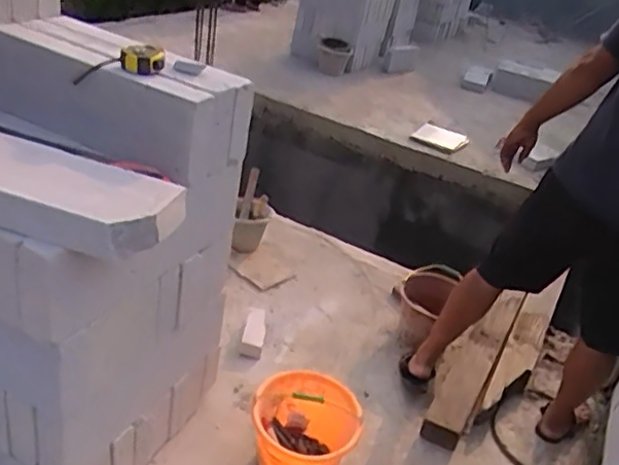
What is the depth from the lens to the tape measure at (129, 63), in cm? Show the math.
Opposite edges: (73, 79), (164, 67)
True size parallel to the image plane ≈ 20.3 cm
Size in the image = sqrt((164 - 73)^2 + (79 - 67)^2) = 92 px
Focal length ≈ 640 px
Depth = focal length * true size / size in the image = 640 * 20.3 / 92 = 141.2 cm
